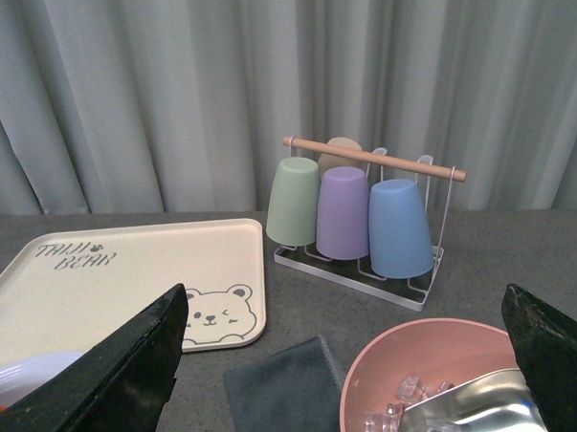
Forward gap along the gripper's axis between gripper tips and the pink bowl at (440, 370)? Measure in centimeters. Estimated 16 centimeters.
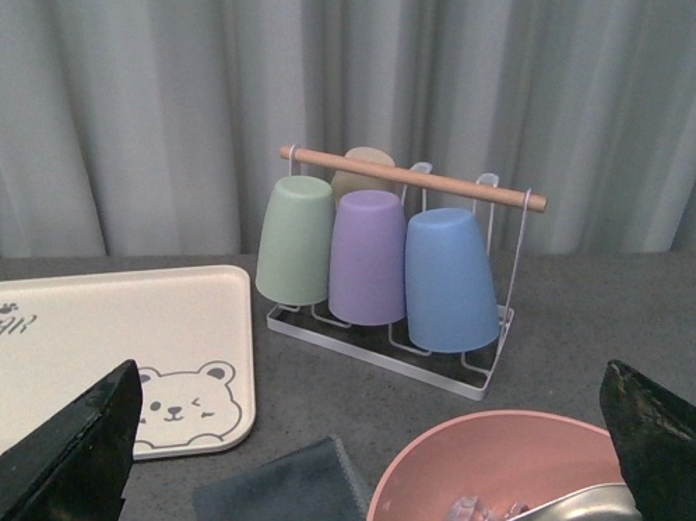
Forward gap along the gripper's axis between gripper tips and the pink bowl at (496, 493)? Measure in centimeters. Estimated 16 centimeters.
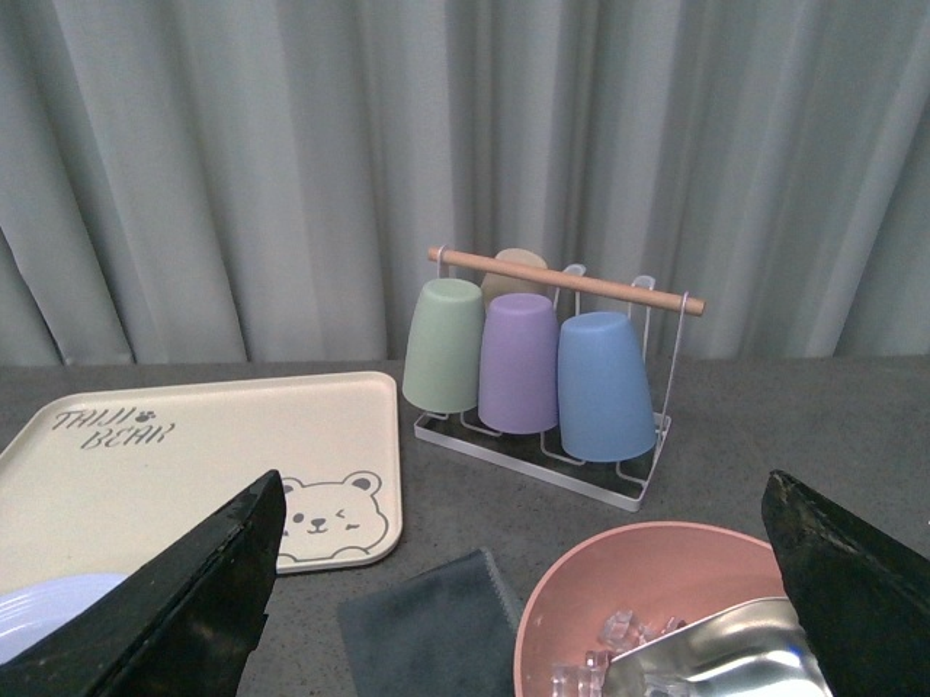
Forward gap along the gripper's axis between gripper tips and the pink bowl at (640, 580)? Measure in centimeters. Estimated 16 centimeters.
